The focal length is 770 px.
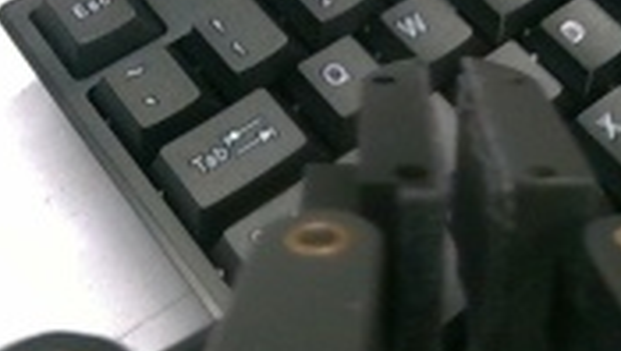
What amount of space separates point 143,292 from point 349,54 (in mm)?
56

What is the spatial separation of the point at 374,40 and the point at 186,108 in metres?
0.037

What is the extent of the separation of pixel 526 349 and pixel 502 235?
12 millimetres

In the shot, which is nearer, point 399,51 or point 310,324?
point 310,324

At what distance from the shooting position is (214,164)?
5.11 inches

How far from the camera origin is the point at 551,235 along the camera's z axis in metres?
0.072

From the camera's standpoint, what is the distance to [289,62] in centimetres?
14.3

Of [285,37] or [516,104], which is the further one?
[285,37]

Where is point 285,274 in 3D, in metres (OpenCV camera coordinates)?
(-0.002, 0.009, 0.066)

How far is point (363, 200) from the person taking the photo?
0.077 m

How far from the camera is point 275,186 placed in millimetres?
131

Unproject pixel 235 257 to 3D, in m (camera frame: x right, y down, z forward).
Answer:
(-0.011, 0.013, 0.122)

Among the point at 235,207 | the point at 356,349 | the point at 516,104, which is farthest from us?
the point at 235,207

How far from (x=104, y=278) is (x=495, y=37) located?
0.084m

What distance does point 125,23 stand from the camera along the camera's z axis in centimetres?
14.4

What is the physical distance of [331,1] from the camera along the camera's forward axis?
145mm

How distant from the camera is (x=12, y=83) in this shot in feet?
0.540

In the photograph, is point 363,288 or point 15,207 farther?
point 15,207

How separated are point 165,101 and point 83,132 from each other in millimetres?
15

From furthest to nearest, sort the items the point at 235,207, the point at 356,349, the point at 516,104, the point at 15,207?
the point at 15,207 → the point at 235,207 → the point at 516,104 → the point at 356,349

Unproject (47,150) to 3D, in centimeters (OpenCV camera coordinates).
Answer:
(-5.1, -0.5, 15.7)

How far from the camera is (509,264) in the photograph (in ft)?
0.240
